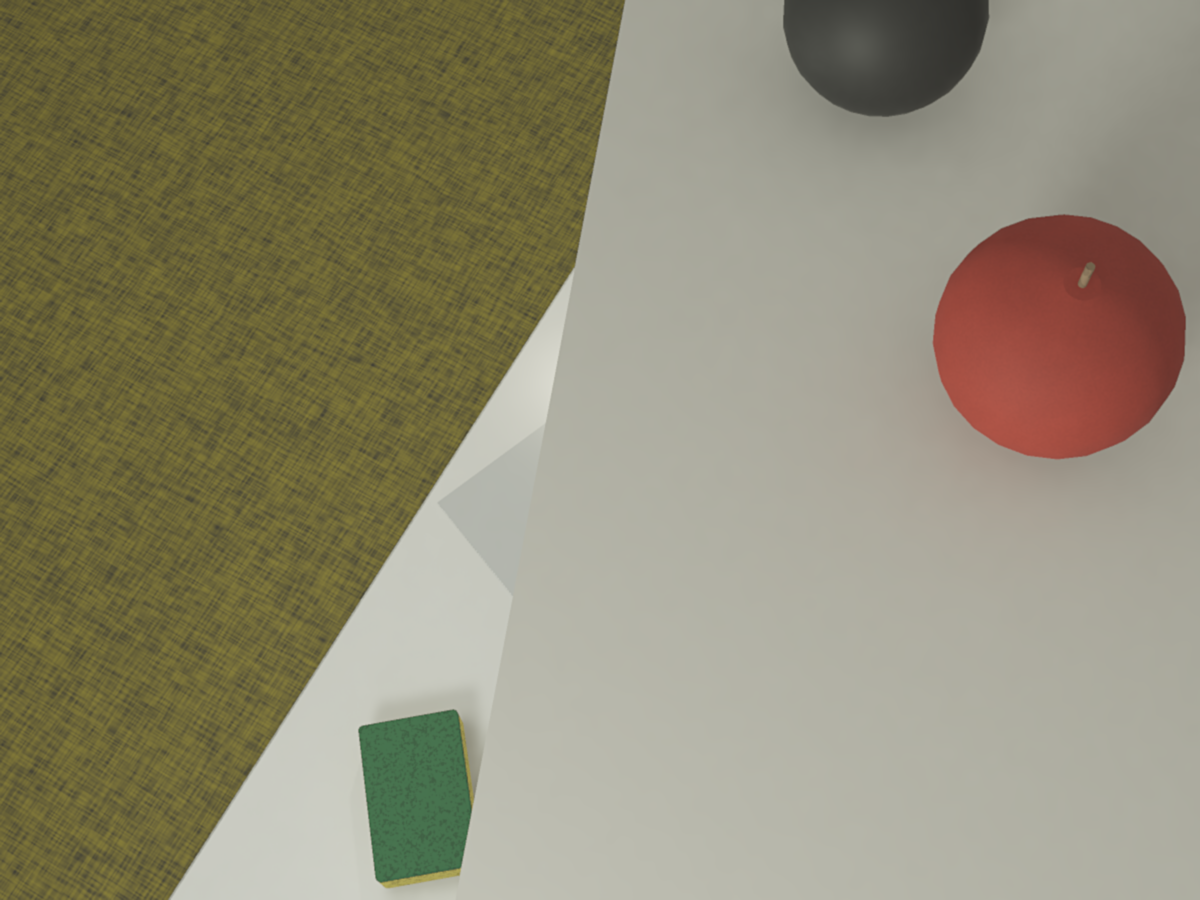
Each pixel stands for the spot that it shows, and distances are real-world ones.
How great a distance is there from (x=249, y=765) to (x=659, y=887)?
4.689 ft

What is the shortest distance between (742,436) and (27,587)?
156.8 centimetres

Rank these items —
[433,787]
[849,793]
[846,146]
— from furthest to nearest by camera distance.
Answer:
[433,787] → [846,146] → [849,793]

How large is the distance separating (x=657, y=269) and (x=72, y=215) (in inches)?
67.51

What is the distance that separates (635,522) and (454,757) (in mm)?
679

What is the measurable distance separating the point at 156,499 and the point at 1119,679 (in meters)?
1.609

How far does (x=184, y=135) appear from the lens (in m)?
2.148

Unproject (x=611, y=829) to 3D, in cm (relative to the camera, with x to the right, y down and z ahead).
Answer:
(0.3, 11.0, 48.6)

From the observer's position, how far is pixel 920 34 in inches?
20.49

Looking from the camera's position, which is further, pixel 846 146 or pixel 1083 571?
pixel 846 146

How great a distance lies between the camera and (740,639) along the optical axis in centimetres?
50.6

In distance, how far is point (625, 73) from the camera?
585 mm

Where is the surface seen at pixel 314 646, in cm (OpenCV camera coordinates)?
(-32.0, 22.1, 188.2)

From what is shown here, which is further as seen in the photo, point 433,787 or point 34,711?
point 34,711

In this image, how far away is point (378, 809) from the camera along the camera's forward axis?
1.152 meters

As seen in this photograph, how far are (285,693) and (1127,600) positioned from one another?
57.74 inches

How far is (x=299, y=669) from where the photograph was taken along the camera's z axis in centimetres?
187.2

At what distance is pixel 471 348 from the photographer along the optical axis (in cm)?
201.5

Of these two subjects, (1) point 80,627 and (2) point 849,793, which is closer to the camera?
(2) point 849,793

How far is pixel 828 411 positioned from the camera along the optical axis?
1.749 ft

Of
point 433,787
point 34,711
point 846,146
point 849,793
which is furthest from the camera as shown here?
point 34,711

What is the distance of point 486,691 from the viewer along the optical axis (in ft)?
3.990

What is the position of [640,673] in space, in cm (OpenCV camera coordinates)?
(1.2, 6.7, 50.3)
